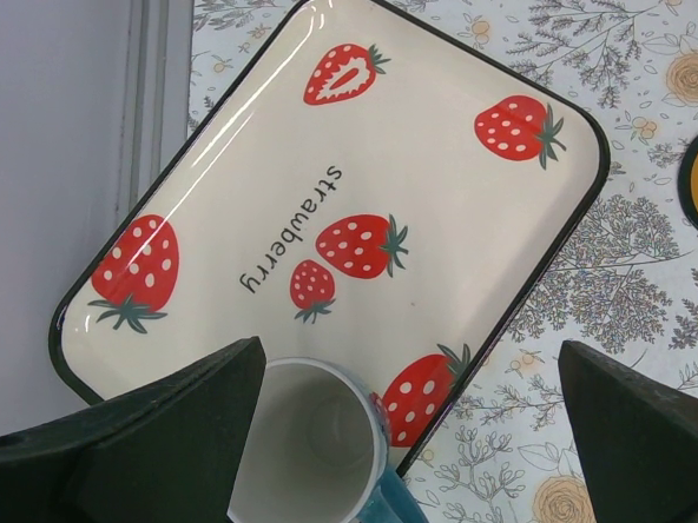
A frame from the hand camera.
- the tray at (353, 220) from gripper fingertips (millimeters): 223
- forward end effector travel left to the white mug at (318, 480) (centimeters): 1.9
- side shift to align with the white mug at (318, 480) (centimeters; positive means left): 5.3
